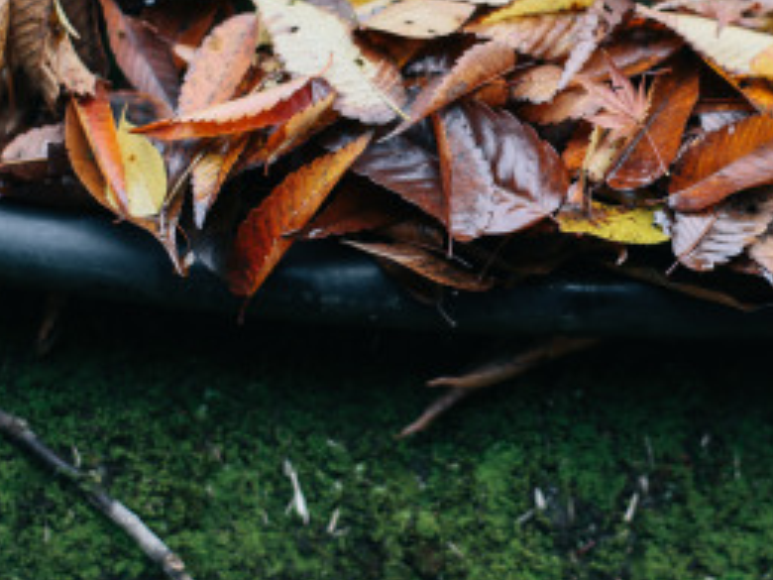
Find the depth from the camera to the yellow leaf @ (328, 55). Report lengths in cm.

50.0 cm

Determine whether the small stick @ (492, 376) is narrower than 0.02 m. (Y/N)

Y

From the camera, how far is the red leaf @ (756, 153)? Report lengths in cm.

49.2 cm

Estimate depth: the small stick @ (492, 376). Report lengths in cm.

53.7 cm

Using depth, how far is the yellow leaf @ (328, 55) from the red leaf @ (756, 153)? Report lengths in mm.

163 mm

